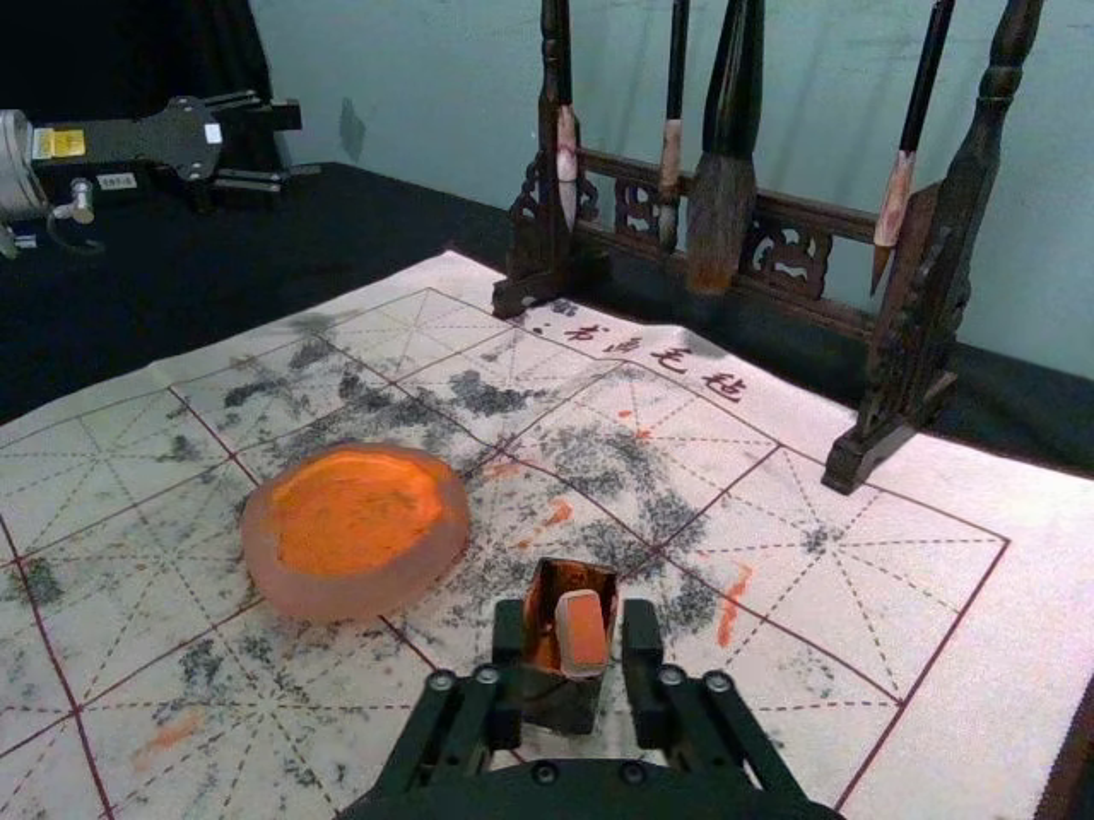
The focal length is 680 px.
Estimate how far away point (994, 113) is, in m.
0.239
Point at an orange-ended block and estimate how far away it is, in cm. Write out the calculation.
Position in the image: (582, 634)
Edge pixels: (574, 592), (588, 678)
Apparent size = sqrt((588 - 574)**2 + (678 - 592)**2) = 87 px
Actual size ~ 2.0 cm
Depth = focal length * actual size / apparent size = 680 * 2.0 / 87 = 15.6 cm
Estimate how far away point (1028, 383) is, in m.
0.356
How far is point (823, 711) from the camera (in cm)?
21.4
